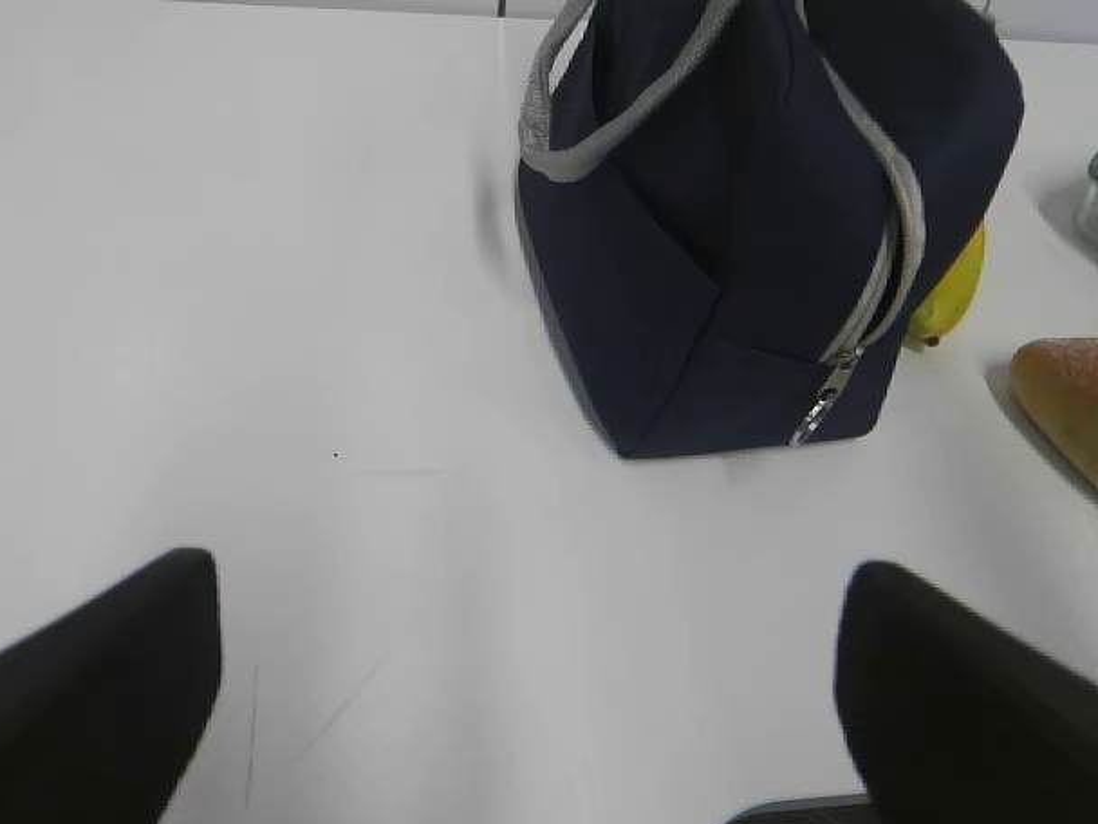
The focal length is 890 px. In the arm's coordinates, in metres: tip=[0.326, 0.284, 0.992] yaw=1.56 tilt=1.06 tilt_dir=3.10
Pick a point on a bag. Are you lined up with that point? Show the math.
Bag: at (755, 179)
Spot straight below the gripper: below the picture
Offset right in the picture ≈ 0.085 m
Offset up in the picture ≈ 0.218 m
Picture right, in the arm's axes = (cos(yaw), sin(yaw)) = (cos(1.56), sin(1.56)) = (0.011, 1.000)
Picture up, in the arm's axes = (-sin(yaw), cos(yaw)) = (-1.000, 0.011)
Move = offset right × picture right + offset up × picture up = 0.085 × (0.011, 1.000) + 0.218 × (-1.000, 0.011) = (-0.217, 0.087) m
Target = tip + move = (0.326, 0.284) + (-0.217, 0.087) = (0.109, 0.371) m
Distance to move = √((-0.217)² + 0.087²) = 0.234 m
Lined up (within 0.02 m)? 0.234 ≥ 0.02, so no
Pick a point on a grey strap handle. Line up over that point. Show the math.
Grey strap handle: at (569, 163)
Spot straight below the gripper: below the picture
Offset right in the picture ≈ 0.025 m
Offset up in the picture ≈ 0.295 m
Picture right, in the arm's axes = (cos(yaw), sin(yaw)) = (cos(1.56), sin(1.56)) = (0.011, 1.000)
Picture up, in the arm's axes = (-sin(yaw), cos(yaw)) = (-1.000, 0.011)
Move = offset right × picture right + offset up × picture up = 0.025 × (0.011, 1.000) + 0.295 × (-1.000, 0.011) = (-0.295, 0.028) m
Target = tip + move = (0.326, 0.284) + (-0.295, 0.028) = (0.031, 0.312) m
Distance to move = √((-0.295)² + 0.028²) = 0.296 m
Lined up already (within 0.02 m)? 0.296 ≥ 0.02, so no
